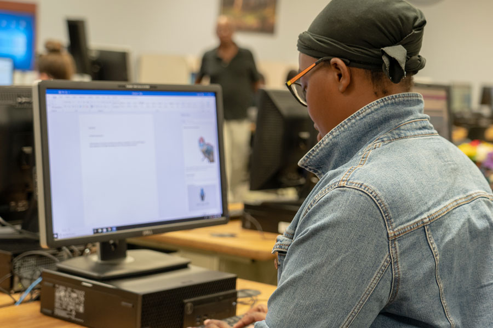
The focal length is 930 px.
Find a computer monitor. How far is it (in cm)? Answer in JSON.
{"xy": [126, 167], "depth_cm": 222.6}
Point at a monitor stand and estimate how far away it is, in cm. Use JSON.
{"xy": [121, 262], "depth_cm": 225.9}
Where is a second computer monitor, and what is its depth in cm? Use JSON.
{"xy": [280, 141], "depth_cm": 308.8}
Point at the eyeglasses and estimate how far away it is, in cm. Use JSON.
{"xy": [298, 86], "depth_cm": 197.3}
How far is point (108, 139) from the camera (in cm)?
220.4
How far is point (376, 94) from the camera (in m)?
1.836
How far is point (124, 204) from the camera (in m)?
2.220
